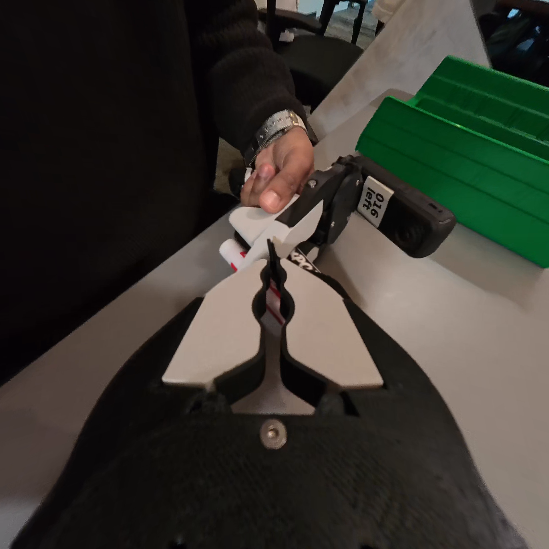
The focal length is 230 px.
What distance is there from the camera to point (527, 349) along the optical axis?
23.1 centimetres

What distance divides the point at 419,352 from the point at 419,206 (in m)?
0.137

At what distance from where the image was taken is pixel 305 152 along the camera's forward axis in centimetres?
20.8

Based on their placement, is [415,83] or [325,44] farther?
[325,44]

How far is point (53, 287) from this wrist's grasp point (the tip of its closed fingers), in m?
0.208

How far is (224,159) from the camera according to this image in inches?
50.32

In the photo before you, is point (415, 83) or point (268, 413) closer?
point (268, 413)

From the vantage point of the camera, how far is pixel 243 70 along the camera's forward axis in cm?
26.4

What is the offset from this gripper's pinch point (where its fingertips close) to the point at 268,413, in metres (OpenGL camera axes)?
(-0.005, -0.120, -0.041)

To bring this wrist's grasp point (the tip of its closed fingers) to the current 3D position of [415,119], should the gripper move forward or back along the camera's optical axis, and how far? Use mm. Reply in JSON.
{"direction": "forward", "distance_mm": 121}

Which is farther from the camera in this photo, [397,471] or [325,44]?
[325,44]

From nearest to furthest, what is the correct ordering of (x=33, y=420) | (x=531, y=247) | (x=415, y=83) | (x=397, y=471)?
(x=397, y=471), (x=33, y=420), (x=531, y=247), (x=415, y=83)

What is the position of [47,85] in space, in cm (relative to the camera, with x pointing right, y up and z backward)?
(-15.3, 12.7, -15.5)

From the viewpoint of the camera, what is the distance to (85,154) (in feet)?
0.614

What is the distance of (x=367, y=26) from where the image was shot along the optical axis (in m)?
2.646

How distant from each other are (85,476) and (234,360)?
0.038 m

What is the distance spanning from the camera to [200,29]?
27.5 centimetres

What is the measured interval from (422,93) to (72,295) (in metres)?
0.586

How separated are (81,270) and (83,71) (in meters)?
0.159

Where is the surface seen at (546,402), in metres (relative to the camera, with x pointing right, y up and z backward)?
(0.244, -0.114, -0.206)

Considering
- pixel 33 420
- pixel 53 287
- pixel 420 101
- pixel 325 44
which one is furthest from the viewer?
pixel 325 44

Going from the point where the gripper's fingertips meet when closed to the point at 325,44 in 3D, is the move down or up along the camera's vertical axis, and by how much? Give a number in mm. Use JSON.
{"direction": "up", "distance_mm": 1067}

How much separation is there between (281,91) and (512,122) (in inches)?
14.48

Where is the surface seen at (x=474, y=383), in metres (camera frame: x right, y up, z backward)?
(0.183, -0.099, -0.211)

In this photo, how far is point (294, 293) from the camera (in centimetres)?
10.1

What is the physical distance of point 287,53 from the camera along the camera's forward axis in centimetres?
101.6
